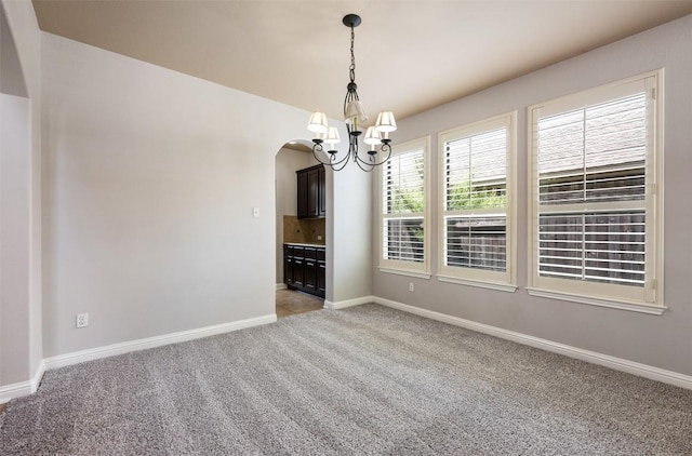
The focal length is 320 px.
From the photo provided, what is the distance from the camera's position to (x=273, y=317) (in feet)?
12.9

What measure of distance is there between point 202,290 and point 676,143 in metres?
4.40

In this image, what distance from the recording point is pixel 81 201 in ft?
9.03

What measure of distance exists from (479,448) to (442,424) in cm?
25

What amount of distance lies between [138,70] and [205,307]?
245cm

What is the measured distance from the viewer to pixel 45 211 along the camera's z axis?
8.53 ft

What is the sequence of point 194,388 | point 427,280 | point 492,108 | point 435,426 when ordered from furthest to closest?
point 427,280, point 492,108, point 194,388, point 435,426

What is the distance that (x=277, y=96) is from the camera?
3816 millimetres

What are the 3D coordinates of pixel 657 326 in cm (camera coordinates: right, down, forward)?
(246, 78, 249)

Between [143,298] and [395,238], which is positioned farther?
[395,238]

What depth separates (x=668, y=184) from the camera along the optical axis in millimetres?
2449

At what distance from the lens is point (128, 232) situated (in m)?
2.97

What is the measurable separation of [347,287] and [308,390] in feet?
8.09

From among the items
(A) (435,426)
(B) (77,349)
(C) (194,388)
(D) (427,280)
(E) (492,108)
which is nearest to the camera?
(A) (435,426)

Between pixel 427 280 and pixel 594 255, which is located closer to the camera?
pixel 594 255

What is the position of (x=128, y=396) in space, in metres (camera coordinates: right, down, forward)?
(-1.53, 1.18, 2.22)

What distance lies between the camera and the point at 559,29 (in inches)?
99.0

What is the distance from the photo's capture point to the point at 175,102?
324cm

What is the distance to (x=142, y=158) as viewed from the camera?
3047 mm

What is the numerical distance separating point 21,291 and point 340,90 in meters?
3.32

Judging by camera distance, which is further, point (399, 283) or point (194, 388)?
point (399, 283)

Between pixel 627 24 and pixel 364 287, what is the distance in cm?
402

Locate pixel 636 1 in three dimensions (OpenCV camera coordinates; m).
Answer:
(2.02, -1.58, 2.20)
